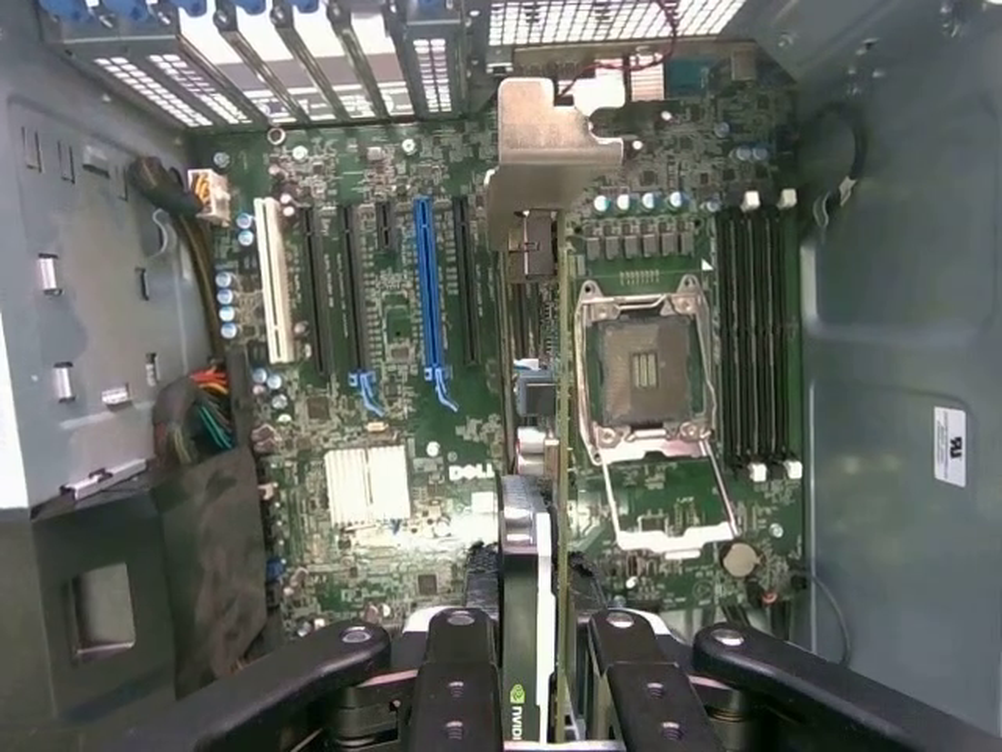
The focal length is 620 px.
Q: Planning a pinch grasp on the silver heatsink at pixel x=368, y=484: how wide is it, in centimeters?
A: 4.4 cm.
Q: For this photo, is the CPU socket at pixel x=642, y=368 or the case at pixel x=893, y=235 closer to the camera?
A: The case.
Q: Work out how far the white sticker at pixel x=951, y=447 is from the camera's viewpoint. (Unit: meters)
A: 0.241 m.
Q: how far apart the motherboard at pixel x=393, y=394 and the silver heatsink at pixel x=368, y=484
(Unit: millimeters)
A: 52 mm.
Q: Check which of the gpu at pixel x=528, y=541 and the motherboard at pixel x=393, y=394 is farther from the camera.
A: The motherboard.
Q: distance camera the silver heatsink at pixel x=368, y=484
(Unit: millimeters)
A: 342 mm.
